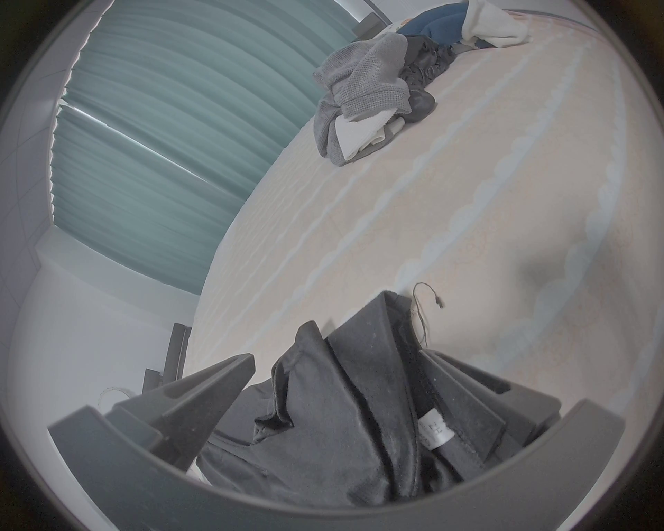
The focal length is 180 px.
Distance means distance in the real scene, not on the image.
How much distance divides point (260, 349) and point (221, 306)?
0.367m

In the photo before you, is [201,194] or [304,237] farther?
[201,194]

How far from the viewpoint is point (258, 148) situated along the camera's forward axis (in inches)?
45.58

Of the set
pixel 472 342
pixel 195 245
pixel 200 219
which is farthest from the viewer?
pixel 195 245

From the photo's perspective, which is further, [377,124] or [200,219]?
[200,219]

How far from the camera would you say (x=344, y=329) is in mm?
120

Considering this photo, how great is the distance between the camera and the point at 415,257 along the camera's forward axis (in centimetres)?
12.6

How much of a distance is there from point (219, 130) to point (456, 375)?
1.643m

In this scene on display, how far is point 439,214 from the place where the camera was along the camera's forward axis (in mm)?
123

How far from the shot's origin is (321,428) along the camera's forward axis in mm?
105

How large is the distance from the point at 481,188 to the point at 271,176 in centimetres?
88.0

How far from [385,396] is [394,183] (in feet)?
0.600

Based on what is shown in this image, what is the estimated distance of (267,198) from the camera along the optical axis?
0.587 meters

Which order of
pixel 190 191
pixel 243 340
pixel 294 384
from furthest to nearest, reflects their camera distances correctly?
1. pixel 190 191
2. pixel 243 340
3. pixel 294 384

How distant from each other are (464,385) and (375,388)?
5.4 centimetres

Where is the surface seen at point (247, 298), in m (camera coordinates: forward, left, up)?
(0.341, 0.173, -0.067)

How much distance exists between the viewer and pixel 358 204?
0.199 m

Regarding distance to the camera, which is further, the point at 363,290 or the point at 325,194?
the point at 325,194

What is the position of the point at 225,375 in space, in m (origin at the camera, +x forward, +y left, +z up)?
(0.063, 0.046, -0.048)

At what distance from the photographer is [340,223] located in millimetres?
208

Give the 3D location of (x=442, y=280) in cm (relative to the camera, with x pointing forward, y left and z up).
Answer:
(10.6, -7.2, -1.0)

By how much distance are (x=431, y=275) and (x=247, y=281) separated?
0.375 meters

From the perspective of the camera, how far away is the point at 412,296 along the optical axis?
11.6cm
